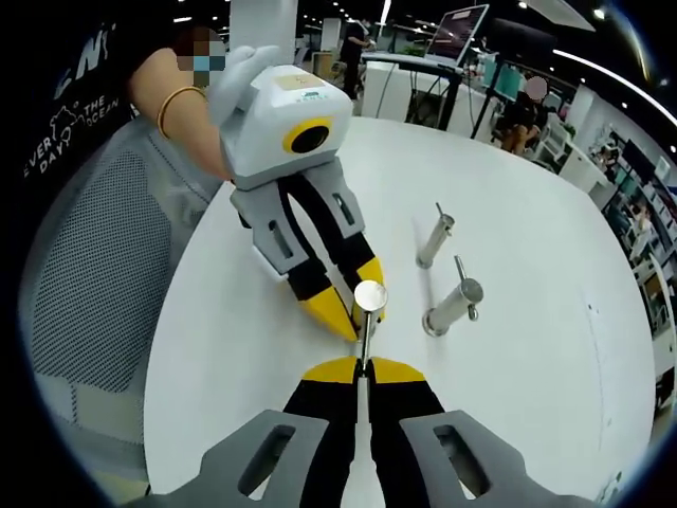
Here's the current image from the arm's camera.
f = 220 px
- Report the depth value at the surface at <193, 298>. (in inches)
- 6.9 inches
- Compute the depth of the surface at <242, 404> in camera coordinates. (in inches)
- 5.1 inches
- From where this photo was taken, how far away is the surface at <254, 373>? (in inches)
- 5.8 inches
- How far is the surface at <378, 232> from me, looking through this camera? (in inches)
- 9.5 inches
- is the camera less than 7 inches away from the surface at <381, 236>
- no
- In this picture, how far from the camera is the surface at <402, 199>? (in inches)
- 11.0 inches
